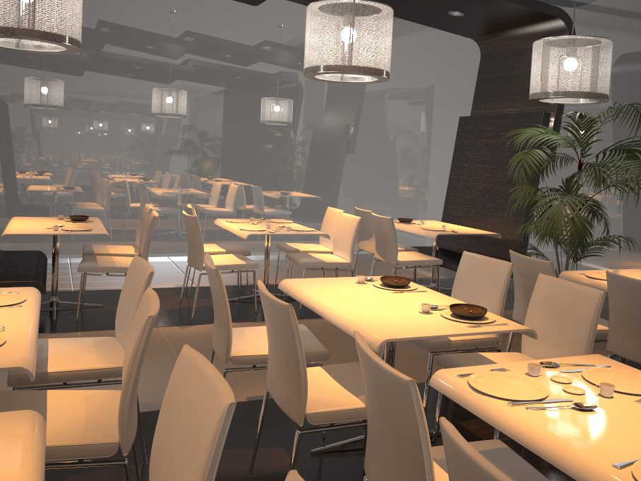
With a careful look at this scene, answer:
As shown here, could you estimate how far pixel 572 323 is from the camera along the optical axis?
3.01 meters

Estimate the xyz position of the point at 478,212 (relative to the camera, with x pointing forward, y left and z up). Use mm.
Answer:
(6959, -1755, 317)

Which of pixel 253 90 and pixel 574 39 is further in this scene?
pixel 253 90

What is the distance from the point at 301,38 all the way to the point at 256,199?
88.4 inches

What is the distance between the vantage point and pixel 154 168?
7.69m

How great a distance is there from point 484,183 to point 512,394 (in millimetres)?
5229

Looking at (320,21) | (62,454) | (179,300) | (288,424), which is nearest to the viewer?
(62,454)

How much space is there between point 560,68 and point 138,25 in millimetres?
4915

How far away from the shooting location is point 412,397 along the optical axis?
5.31 feet

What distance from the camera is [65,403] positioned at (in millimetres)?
2328

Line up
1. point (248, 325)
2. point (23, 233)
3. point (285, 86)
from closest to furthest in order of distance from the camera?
point (23, 233) → point (248, 325) → point (285, 86)

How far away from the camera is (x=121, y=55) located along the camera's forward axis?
732 centimetres

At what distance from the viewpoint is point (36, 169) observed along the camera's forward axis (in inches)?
282

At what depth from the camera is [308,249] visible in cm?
630

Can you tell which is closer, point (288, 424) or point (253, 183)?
point (288, 424)

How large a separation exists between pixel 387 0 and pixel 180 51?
9.62 ft

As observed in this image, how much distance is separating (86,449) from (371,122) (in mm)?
7278

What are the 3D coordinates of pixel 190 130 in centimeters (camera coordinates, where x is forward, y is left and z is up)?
(779, 164, 140)

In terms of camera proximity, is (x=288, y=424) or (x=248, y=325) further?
(x=248, y=325)

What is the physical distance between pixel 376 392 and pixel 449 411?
200 centimetres

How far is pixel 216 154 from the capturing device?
26.1 feet

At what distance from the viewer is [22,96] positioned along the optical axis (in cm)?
698

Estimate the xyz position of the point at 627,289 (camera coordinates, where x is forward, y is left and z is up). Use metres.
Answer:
(3.37, -1.62, -0.26)
